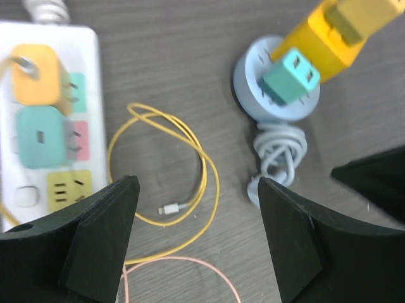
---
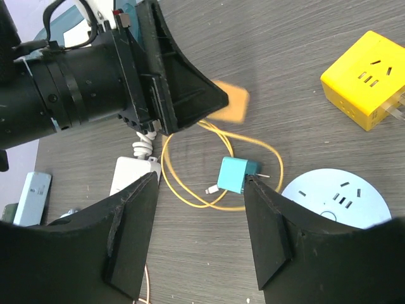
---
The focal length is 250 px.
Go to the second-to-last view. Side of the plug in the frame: right.
